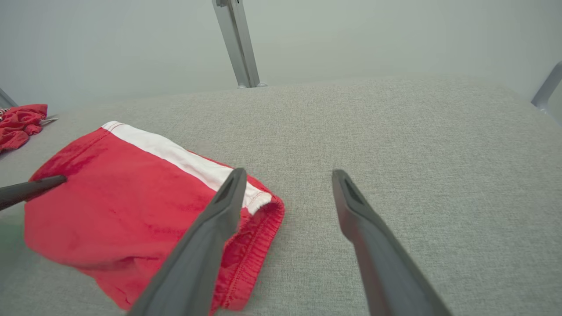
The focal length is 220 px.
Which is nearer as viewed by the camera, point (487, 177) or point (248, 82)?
point (487, 177)

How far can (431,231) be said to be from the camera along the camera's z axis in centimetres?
18.5

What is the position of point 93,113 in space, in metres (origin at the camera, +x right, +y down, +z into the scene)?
(-0.400, -0.093, 0.451)

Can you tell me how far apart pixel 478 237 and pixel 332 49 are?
60.1 centimetres

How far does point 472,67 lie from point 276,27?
0.606 meters

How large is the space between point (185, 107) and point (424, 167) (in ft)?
1.260

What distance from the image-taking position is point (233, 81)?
73.1 cm

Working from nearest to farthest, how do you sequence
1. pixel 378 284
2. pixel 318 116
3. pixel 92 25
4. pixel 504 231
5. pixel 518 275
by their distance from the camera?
pixel 378 284 → pixel 518 275 → pixel 504 231 → pixel 318 116 → pixel 92 25

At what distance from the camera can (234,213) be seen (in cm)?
8.6

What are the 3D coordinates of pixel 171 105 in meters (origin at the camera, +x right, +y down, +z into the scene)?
(-0.210, -0.098, 0.414)

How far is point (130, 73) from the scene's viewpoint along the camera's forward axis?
73.2 cm

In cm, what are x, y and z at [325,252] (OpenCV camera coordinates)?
(3.8, 8.2, 18.6)

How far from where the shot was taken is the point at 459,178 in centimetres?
21.8

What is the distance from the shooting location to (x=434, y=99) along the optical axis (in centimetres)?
31.7

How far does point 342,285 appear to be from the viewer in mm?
168

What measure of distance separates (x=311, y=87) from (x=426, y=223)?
0.289 meters

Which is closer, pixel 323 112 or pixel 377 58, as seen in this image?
pixel 323 112

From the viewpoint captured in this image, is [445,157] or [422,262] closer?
[422,262]

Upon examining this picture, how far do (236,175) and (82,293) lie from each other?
22.5 centimetres

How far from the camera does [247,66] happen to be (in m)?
0.698

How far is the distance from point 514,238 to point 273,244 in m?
0.205

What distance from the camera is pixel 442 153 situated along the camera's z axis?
242 mm

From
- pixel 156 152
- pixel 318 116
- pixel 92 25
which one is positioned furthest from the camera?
pixel 92 25
